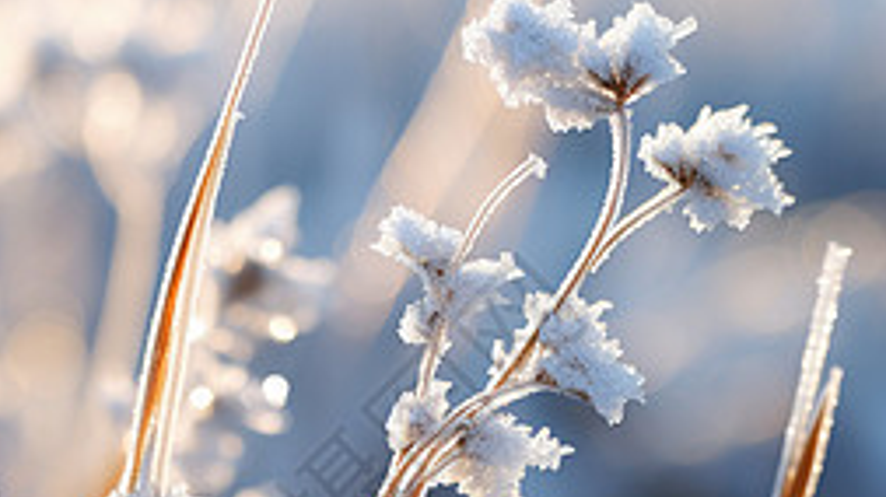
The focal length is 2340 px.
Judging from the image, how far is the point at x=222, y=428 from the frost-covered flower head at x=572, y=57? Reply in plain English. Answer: They're about 8.6 centimetres apart.
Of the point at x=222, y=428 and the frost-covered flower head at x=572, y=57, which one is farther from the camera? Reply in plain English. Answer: The point at x=222, y=428.
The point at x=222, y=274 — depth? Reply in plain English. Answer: The camera is 24.1 centimetres from the point at x=222, y=274.
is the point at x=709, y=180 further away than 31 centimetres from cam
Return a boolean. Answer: false
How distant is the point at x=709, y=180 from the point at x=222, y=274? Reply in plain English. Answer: Roughly 8.5 centimetres.
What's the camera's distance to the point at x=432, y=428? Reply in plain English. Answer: About 16.8 centimetres from the camera.
